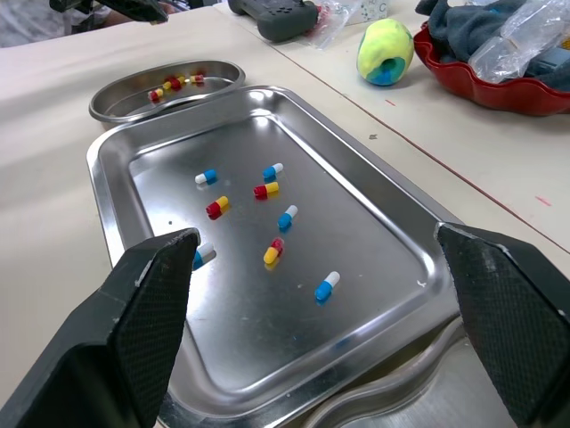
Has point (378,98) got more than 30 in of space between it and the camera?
no
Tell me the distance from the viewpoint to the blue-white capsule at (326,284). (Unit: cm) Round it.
22 cm
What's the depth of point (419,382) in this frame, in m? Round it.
0.17 m
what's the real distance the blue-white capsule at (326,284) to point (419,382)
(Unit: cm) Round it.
7 cm
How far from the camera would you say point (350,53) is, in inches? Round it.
19 in
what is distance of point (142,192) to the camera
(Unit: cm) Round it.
30 cm
